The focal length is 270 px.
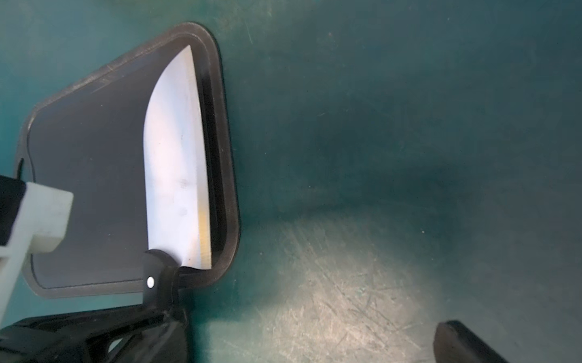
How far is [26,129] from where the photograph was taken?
0.34 metres

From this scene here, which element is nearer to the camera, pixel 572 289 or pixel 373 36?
pixel 572 289

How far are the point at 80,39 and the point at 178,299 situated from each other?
0.29m

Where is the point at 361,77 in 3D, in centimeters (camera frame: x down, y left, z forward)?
(-6.3, -4.7, 18.0)

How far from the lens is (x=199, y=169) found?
214mm

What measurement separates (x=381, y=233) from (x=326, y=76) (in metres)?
0.11

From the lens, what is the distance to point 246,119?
21.5 cm

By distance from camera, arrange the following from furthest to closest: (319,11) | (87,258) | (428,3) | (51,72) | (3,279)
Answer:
(51,72), (87,258), (319,11), (428,3), (3,279)

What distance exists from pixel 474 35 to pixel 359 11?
72mm

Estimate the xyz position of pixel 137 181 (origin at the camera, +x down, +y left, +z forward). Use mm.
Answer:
(1, 141, 258)

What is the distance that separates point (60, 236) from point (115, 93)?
0.19m

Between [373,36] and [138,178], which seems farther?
[138,178]

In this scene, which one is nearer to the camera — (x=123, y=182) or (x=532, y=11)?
(x=532, y=11)

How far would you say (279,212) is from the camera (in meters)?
0.20

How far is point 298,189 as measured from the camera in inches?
7.53

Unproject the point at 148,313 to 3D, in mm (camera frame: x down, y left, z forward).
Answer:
(86, 98, 189)

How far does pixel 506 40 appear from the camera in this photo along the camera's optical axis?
149 millimetres

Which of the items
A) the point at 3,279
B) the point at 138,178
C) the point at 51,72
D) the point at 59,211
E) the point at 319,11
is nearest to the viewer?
the point at 3,279

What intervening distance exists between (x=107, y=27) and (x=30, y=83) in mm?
144

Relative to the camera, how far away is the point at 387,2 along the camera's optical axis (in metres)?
0.18

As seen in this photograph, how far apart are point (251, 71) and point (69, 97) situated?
23.4 centimetres

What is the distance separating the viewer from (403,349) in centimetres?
15.4

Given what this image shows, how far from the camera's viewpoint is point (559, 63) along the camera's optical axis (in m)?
0.14
